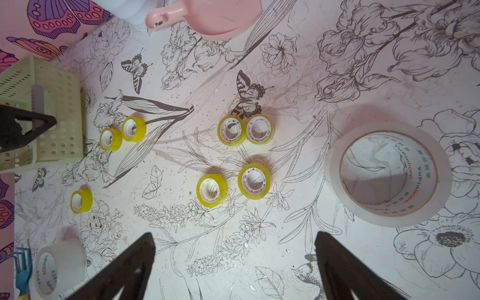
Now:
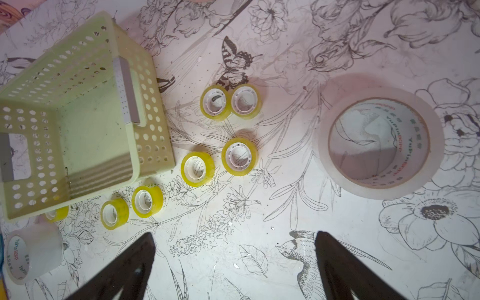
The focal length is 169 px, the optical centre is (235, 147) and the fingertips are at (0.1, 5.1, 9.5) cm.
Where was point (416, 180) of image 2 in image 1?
[428, 209]
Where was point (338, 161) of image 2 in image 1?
[350, 186]
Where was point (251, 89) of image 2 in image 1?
[264, 118]
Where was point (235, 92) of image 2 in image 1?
[250, 121]
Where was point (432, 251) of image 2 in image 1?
[451, 279]
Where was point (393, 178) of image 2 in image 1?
[404, 205]
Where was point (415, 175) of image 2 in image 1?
[425, 204]
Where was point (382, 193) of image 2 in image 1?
[395, 221]
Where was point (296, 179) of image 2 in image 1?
[310, 202]
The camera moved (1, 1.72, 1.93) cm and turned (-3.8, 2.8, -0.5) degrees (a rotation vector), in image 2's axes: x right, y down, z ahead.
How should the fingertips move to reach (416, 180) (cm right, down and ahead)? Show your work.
Same point in image 1: (428, 209)
Lens distortion: small, but non-square pixels can throw off triangulation
Depth ≈ 14.8 cm
Right of the camera ≈ 15.9 cm
Down from the camera ≈ 2.7 cm
Offset = (right, down, depth) - fingertips = (15.9, 2.7, 14.8) - (0.1, 5.1, 9.5) = (15.8, -2.4, 5.3) cm
Between the fingers? no
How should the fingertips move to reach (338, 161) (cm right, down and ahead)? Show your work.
Same point in image 1: (350, 186)
Lens distortion: small, but non-square pixels can throw off triangulation
Depth ≈ 20.6 cm
Right of the camera ≈ 12.7 cm
Down from the camera ≈ 1.6 cm
Offset = (right, down, depth) - fingertips = (12.7, 1.6, 20.6) - (0.1, 5.1, 9.5) = (12.6, -3.5, 11.1) cm
Between the fingers? no
